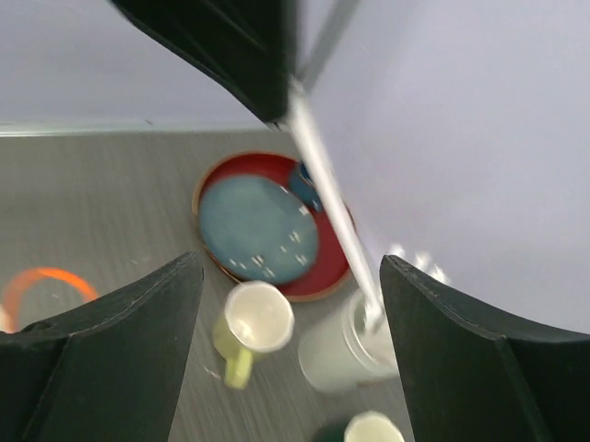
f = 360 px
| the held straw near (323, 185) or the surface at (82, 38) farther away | the surface at (82, 38) |
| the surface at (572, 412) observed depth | 52 mm |
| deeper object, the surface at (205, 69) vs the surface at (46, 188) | the surface at (46, 188) |
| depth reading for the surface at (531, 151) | 456 mm |
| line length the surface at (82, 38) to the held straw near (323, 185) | 537 mm |
